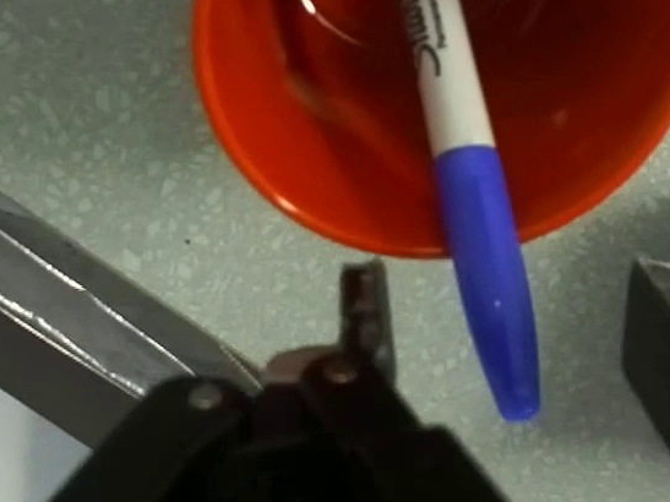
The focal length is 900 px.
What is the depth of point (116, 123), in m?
0.26
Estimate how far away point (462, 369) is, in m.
0.31
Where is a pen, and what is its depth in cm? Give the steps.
Position in the image: (468, 170)
Opposite edges: (426, 124), (487, 110)
Span in the image = √((487 − 426)² + (124 − 110)²) = 63 px
Actual span ≈ 1.2 cm
Depth = focal length × actual span / span in the image = 900 × 1.2 / 63 = 17.1 cm
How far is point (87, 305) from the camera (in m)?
0.39
